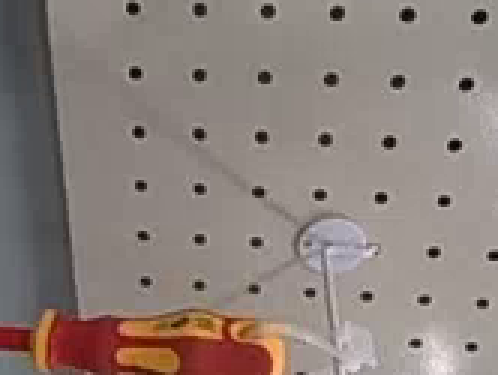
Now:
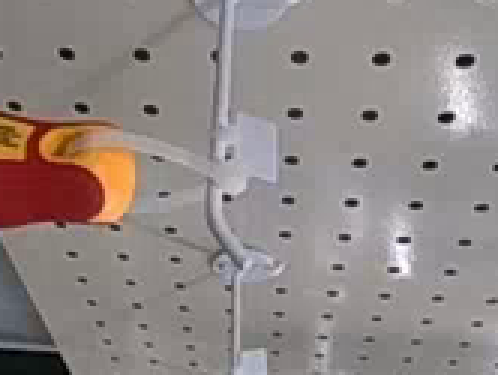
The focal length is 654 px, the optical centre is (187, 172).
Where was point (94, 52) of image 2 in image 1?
[220, 285]
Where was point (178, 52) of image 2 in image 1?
[281, 288]
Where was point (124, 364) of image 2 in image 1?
out of view
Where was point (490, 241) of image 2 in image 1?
out of view
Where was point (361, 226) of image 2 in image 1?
out of view
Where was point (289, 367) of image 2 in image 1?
out of view
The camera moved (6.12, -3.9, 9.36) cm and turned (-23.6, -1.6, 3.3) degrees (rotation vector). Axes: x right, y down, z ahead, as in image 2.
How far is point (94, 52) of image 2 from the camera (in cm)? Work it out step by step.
Match in image 1: (220, 285)
Lens distortion: small
Without the rotation = (220, 285) rotated by (23.6, 1.6, -3.3) degrees = (238, 9)
Shift in x = 238 - 94 = 144 px
Pixels from centre = 238 - 187 = 51 px
Depth = (focal length * move right - pixels from centre * move ahead) / shift = (654 * 6.12 - 51 * 9.36) / 144 = (4002.48 - 477.36) / 144 = 3525.12 / 144 = 24.5 cm
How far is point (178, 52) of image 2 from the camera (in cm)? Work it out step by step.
Match in image 1: (281, 288)
Lens distortion: small
Without the rotation = (281, 288) rotated by (23.6, 1.6, -3.3) degrees = (300, 8)
Shift in x = 300 - 178 = 122 px
Pixels from centre = 300 - 187 = 113 px
Depth = (focal length * move right - pixels from centre * move ahead) / shift = (654 * 6.12 - 113 * 9.36) / 122 = (4002.48 - 1057.68) / 122 = 2944.8 / 122 = 24.1 cm
